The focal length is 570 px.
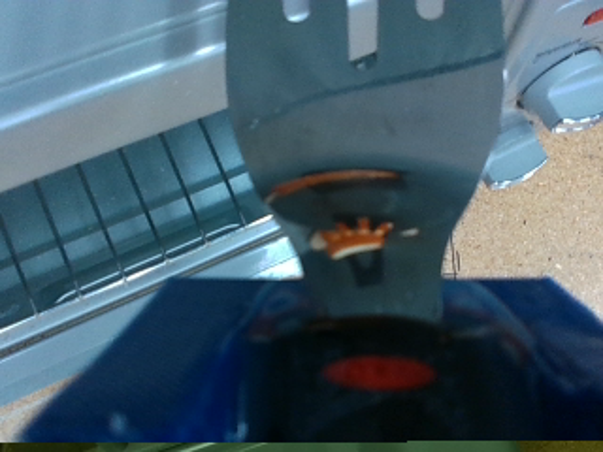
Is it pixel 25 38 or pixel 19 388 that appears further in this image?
pixel 19 388

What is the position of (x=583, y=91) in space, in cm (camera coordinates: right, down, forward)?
(11.2, -5.5, 23.9)

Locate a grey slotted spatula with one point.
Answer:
(368, 113)

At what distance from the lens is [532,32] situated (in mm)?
204

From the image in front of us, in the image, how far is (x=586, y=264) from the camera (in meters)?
0.42

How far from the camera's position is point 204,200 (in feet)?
0.96

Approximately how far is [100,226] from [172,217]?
0.116 ft

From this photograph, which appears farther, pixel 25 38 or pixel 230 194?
pixel 230 194

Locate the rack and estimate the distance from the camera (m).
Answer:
(114, 208), 0.292 m

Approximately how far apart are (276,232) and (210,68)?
16.2 cm

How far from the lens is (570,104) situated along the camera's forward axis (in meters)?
0.24

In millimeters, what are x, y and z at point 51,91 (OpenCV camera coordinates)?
(-62, -32, 138)

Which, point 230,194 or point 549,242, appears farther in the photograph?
point 549,242

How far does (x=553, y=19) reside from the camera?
20.2 centimetres

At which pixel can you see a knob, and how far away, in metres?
(551,85), 0.235 metres

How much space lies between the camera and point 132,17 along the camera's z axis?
14.3 centimetres

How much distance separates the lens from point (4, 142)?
0.458 feet

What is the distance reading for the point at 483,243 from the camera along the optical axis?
408 mm

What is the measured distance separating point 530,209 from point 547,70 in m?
0.20

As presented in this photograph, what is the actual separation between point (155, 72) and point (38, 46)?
27 mm
